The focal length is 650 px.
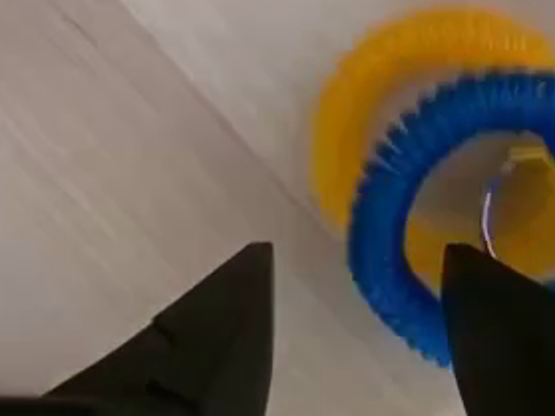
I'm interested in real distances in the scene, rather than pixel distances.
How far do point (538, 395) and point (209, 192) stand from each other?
0.07 meters

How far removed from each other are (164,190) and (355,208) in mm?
37

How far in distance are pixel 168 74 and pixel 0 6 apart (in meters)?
0.04

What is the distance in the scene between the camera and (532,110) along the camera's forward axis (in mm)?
97

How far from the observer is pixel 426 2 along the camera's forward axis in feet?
0.34

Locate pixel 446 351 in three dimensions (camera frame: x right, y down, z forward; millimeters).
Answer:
(28, 24, 108)

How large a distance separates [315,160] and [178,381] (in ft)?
0.20

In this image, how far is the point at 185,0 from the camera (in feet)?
0.36

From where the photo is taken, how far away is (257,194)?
119 mm

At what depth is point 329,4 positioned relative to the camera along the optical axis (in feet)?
0.35

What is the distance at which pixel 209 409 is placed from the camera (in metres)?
0.06

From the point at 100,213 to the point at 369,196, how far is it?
0.176 feet

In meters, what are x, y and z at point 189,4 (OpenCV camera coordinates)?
(-0.015, -0.036, 0.111)

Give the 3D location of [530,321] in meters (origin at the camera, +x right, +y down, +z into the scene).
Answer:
(0.030, 0.014, 0.078)

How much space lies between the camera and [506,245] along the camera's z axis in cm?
11.0

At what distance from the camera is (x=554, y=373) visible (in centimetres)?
7.0

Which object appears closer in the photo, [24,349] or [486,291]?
[486,291]

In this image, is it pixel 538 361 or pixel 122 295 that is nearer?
pixel 538 361

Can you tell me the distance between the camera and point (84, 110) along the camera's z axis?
121 mm

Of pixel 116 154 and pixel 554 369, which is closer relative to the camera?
pixel 554 369

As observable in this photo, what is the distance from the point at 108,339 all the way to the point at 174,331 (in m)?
0.07
